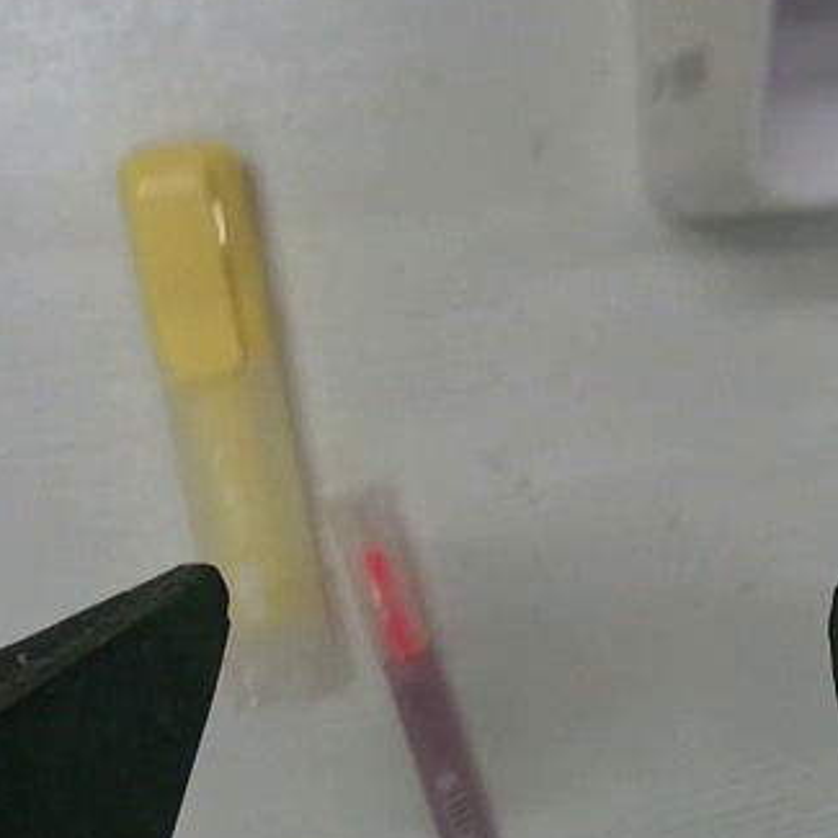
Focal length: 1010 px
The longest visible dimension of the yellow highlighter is 12.1 cm.
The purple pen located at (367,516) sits 22.5 cm from the camera.
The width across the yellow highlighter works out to 2.4 cm.
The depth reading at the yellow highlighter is 19.7 cm.
